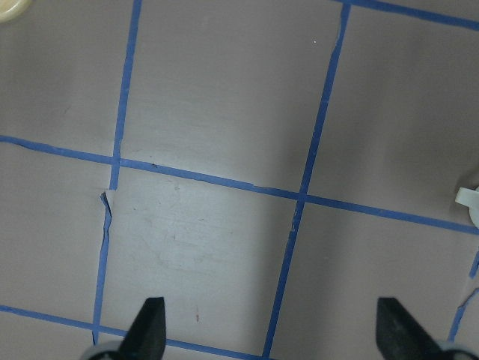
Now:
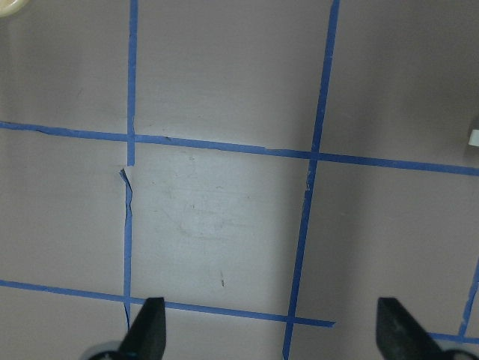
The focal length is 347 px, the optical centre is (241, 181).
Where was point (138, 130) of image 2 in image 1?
[124, 154]
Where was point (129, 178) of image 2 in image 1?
[110, 202]
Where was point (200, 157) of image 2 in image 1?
[186, 187]
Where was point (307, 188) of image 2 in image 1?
[293, 229]
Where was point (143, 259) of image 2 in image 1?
[116, 286]
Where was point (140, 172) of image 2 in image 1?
[122, 197]
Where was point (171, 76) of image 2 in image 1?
[163, 103]
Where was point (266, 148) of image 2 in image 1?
[254, 185]
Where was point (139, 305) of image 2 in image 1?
[107, 334]
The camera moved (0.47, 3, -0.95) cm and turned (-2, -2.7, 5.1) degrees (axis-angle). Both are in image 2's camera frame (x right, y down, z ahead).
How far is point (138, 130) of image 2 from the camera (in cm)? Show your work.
In image 1: (124, 154)
Lens distortion: small
With the camera's turn undone = (124, 154) rotated by (2, 2.7, -5.1) degrees = (139, 152)
Shift in y = 152 - 130 = 22 px
Pixels from centre = 152 - 181 = -29 px
Depth = (focal length * move down - pixels from centre * move ahead) / shift = (347 * 3 - (-29) * (-0.95)) / 22 = (1041 - 27.55) / 22 = 1013.45 / 22 = 46.1 cm
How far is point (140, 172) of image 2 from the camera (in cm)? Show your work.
In image 1: (122, 197)
Lens distortion: small
With the camera's turn undone = (122, 197) rotated by (2, 2.7, -5.1) degrees = (141, 194)
Shift in y = 194 - 172 = 22 px
Pixels from centre = 194 - 181 = 13 px
Depth = (focal length * move down - pixels from centre * move ahead) / shift = (347 * 3 - 13 * (-0.95)) / 22 = (1041 - (-12.35)) / 22 = 1053.35 / 22 = 47.9 cm
